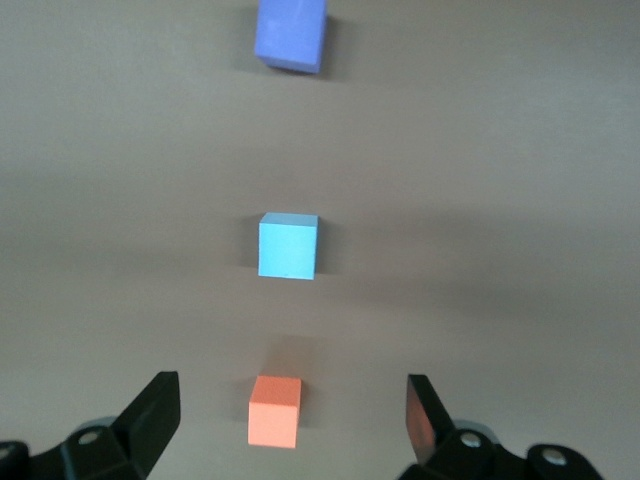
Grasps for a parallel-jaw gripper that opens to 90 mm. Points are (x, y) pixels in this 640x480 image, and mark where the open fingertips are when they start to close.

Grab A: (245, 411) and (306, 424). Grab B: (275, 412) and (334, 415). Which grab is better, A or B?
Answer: A

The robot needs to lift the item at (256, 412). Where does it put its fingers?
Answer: [[245, 406], [307, 412]]

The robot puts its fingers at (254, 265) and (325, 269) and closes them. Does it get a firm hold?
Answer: Yes

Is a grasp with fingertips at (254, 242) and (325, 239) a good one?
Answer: Yes

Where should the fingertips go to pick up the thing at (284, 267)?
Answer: [[254, 242], [325, 245]]

